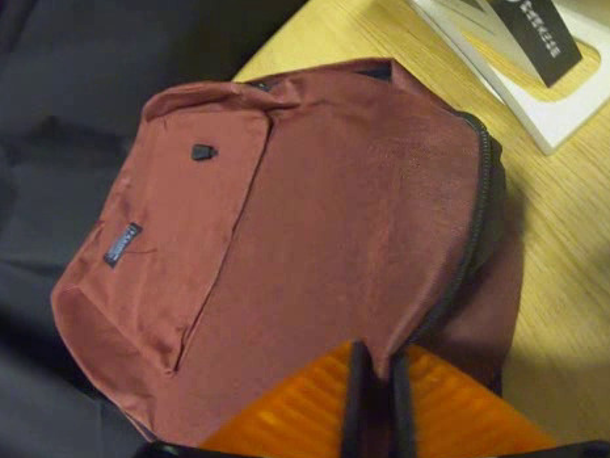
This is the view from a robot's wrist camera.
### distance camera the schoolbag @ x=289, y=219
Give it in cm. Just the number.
23.5

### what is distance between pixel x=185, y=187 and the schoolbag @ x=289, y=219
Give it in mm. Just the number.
128

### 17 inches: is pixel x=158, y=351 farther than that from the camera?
no

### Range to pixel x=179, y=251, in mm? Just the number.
308

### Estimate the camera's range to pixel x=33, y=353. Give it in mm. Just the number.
580

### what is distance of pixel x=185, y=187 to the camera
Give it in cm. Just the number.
32.5

